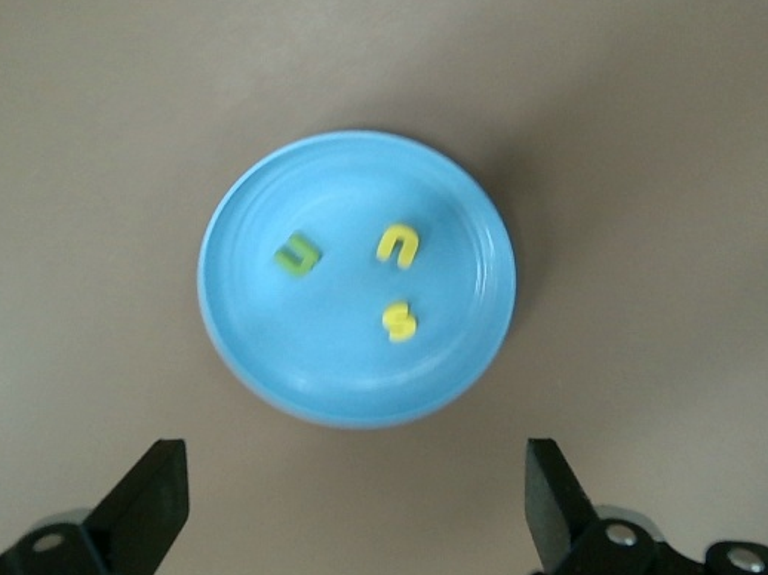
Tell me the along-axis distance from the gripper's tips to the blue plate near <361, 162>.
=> approximately 19.3 centimeters
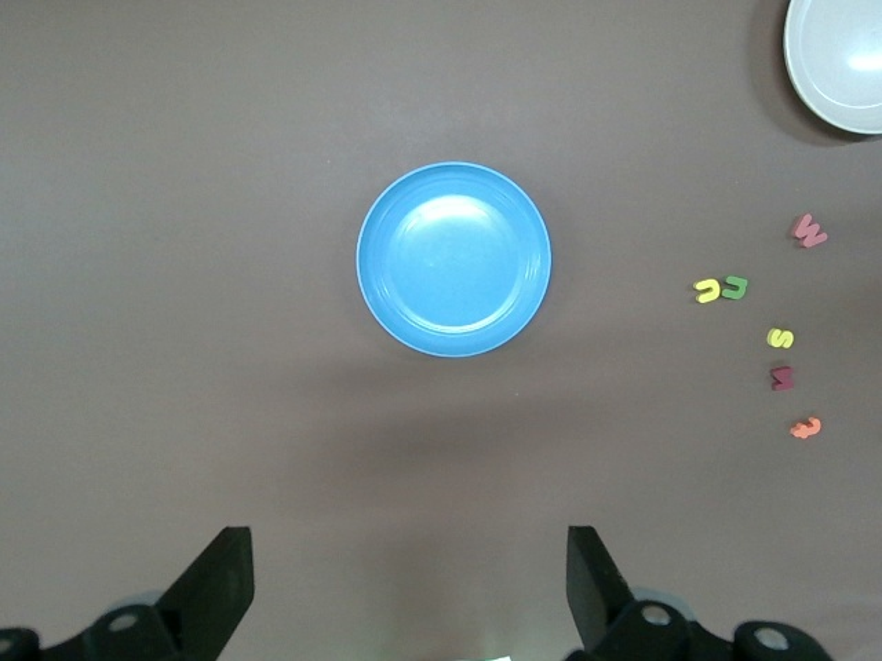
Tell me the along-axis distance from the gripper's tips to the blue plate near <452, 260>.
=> approximately 40.7 centimeters
